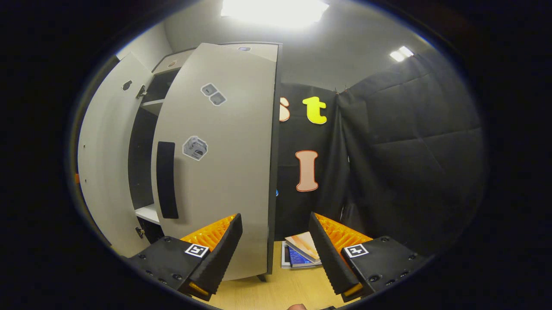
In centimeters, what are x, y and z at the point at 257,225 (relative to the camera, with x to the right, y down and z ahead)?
(-4.9, 19.3, 30.5)

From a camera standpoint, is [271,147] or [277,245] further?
[277,245]

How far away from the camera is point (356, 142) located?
0.79 m

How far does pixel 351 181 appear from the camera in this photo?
83.4 cm

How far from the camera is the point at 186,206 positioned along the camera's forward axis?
223mm

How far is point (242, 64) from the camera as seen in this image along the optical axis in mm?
287

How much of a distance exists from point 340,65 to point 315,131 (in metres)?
0.74

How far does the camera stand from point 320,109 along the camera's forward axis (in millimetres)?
983

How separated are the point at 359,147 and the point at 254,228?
2.632 ft

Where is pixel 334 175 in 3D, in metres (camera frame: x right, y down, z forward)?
(0.406, 0.145, 0.917)

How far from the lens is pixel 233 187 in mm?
280

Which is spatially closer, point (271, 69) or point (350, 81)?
point (271, 69)

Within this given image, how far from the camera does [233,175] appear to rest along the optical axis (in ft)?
0.92

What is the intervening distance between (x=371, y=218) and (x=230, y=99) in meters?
0.93

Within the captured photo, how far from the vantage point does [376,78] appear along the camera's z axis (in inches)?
21.72

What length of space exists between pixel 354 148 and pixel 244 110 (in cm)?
79.7

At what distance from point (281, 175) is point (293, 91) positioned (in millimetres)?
741

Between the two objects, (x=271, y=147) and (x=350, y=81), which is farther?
(x=350, y=81)

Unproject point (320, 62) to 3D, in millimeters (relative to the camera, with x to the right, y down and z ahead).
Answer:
(384, -958, 887)

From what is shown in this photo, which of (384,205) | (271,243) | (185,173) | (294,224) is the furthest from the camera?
(294,224)

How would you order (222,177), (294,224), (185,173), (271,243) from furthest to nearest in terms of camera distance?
1. (294,224)
2. (271,243)
3. (222,177)
4. (185,173)

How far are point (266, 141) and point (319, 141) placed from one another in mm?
712

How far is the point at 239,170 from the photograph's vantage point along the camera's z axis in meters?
0.29
